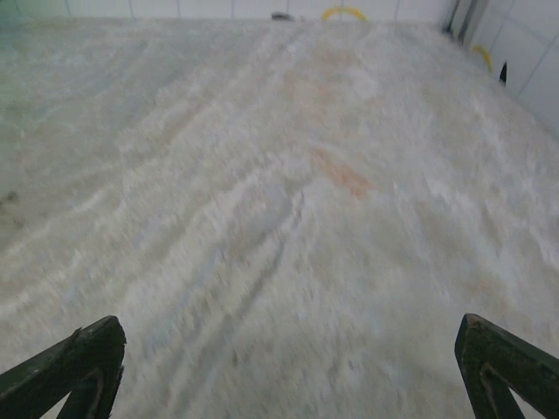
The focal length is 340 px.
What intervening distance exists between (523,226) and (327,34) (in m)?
0.306

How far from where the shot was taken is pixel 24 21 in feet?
1.269

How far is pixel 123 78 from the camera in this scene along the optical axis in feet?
0.993

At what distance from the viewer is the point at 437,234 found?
0.632ft

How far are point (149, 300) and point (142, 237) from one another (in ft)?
0.128

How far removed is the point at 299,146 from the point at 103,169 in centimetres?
13.0

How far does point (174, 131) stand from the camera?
0.249 m

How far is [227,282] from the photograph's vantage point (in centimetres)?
16.5

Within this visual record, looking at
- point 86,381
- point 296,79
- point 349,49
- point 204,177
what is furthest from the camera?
point 349,49

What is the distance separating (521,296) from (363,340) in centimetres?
8.6

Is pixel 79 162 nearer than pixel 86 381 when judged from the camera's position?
No

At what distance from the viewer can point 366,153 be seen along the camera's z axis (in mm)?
242

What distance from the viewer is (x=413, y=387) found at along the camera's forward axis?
13.6 centimetres

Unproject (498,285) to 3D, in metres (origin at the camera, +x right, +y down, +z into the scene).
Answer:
(0.109, 0.038, 0.171)

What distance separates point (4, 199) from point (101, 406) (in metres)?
0.170

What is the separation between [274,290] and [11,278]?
12.6cm

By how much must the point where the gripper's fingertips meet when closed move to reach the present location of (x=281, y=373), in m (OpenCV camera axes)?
(-0.003, 0.031, 0.043)

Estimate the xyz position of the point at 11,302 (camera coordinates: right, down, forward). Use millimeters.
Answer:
(-123, 42, 153)

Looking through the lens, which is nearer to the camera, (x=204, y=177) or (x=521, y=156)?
(x=204, y=177)

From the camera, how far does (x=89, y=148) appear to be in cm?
23.1

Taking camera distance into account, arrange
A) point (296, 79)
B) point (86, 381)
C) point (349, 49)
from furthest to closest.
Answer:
point (349, 49) > point (296, 79) > point (86, 381)

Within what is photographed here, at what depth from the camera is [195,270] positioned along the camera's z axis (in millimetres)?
169

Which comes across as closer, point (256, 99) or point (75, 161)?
point (75, 161)

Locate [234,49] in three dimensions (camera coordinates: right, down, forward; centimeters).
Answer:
(-5.1, -16.8, 35.5)

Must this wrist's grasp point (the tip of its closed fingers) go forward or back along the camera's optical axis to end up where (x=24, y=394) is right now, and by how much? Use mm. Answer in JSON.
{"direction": "back", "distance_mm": 34}

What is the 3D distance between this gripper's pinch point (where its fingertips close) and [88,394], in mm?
52

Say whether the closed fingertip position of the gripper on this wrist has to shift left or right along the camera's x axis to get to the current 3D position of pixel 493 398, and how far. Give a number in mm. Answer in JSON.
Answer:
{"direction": "right", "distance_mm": 48}
